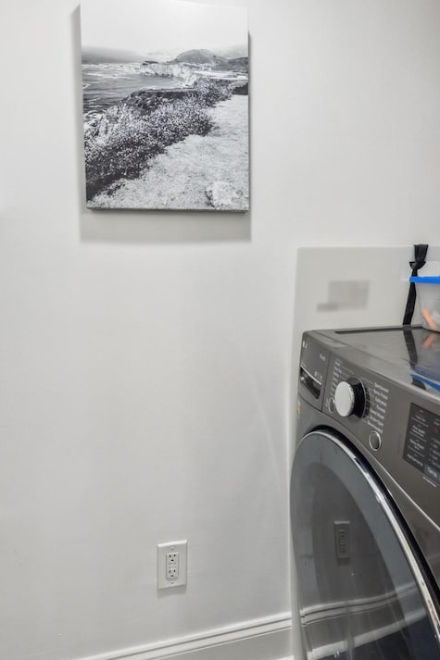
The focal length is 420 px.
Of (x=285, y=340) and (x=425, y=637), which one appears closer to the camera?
(x=425, y=637)

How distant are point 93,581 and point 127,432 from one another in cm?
42

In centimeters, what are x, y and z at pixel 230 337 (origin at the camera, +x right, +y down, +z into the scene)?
(3, 2, 117)

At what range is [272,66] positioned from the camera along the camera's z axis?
109 centimetres

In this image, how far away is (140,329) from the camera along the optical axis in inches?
44.3

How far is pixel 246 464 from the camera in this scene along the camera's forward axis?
4.02 feet

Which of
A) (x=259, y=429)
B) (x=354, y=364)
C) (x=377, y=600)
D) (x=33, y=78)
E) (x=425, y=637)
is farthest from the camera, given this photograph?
(x=259, y=429)

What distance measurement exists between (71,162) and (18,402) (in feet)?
2.04

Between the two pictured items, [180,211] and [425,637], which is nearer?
[425,637]

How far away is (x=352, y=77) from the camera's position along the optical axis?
113cm

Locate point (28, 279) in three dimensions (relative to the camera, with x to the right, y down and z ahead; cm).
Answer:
(-48, -13, 106)

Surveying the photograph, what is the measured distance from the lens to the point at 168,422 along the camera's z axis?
3.83 ft

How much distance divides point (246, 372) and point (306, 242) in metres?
0.41

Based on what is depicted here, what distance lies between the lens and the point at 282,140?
1.12 meters

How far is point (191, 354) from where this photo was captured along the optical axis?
1158 mm

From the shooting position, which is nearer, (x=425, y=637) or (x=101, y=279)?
(x=425, y=637)

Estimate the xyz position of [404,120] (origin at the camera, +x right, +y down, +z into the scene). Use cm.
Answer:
(54, -61, 117)

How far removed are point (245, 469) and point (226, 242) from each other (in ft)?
2.16

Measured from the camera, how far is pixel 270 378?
121 cm

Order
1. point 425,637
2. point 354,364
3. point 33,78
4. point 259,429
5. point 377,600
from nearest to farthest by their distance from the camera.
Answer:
point 425,637
point 377,600
point 354,364
point 33,78
point 259,429

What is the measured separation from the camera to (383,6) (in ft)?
3.67

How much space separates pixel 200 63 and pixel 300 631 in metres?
1.59

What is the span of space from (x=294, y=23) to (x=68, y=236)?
2.72ft
